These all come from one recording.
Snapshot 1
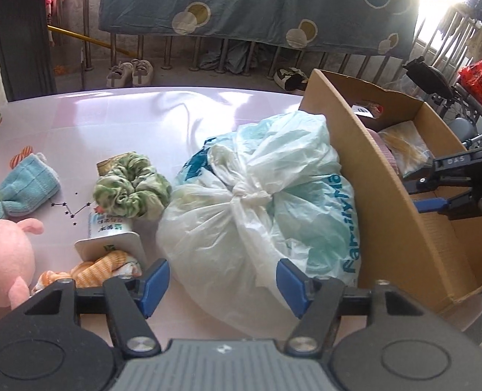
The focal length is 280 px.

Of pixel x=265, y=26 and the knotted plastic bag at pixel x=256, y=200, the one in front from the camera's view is the knotted plastic bag at pixel x=256, y=200.
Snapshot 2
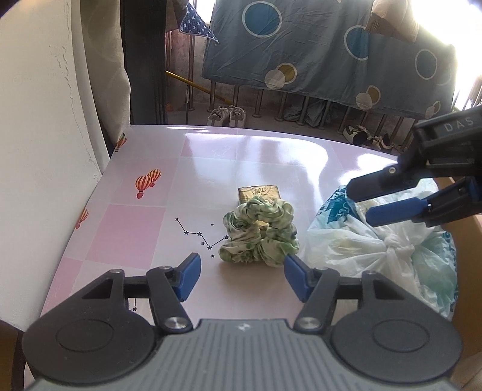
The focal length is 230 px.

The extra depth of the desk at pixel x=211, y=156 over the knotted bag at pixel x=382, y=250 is 0.191 m.
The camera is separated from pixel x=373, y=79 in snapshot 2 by 1.029 m.
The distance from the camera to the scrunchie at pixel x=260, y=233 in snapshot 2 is 0.241 m.
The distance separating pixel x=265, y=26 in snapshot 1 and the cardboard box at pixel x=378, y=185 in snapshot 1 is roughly 1.212 m.
